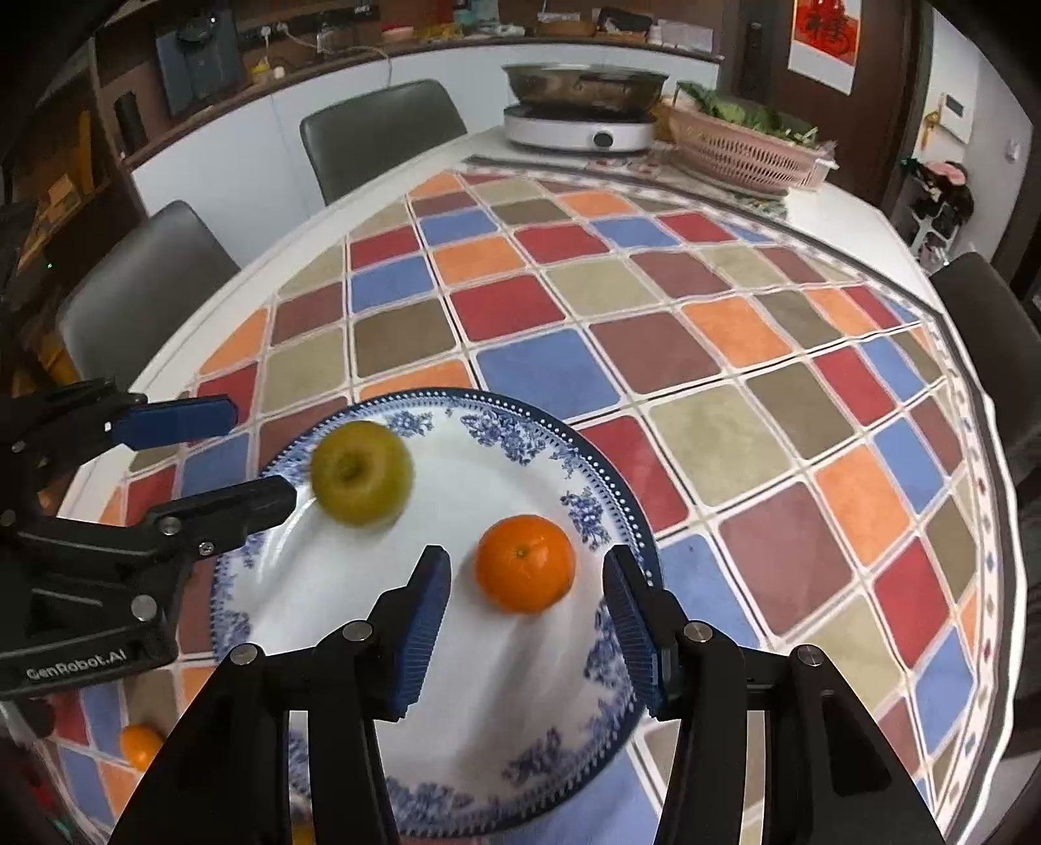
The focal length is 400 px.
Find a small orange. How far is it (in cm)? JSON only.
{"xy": [526, 558], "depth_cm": 14.0}
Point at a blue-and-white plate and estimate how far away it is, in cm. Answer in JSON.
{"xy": [526, 705], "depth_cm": 13.4}
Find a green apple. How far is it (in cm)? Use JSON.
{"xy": [359, 465], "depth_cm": 15.4}
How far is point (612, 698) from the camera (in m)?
0.13
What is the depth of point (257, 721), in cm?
4.5
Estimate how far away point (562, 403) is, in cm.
22.0
